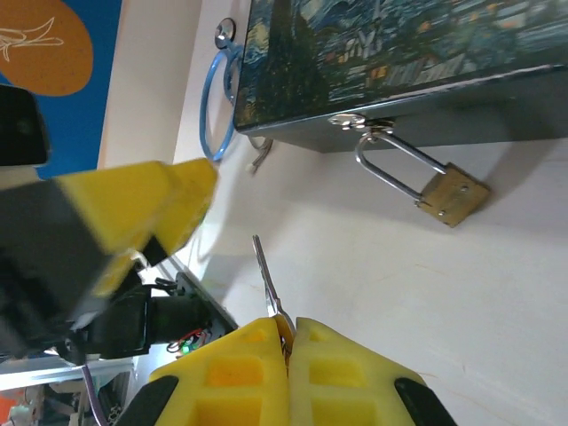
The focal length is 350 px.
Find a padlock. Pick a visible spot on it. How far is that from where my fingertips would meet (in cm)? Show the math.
Where the fingertips would meet: at (287, 338), depth ≈ 9.4 cm
Padlock: at (450, 197), depth ≈ 18.8 cm
Forward = object depth - fingertip depth = 18.8 - 9.4 = 9.4 cm
Right of the fingertips ≈ 9.0 cm
Down from the fingertips ≈ -4.2 cm
Total distance = sqrt(forward^2 + right^2 + down^2) = sqrt(9.4^2 + 9.0^2 + (-4.2)^2) = 13.7 cm
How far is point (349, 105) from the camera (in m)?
0.167
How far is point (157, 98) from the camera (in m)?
0.695
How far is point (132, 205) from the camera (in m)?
0.137
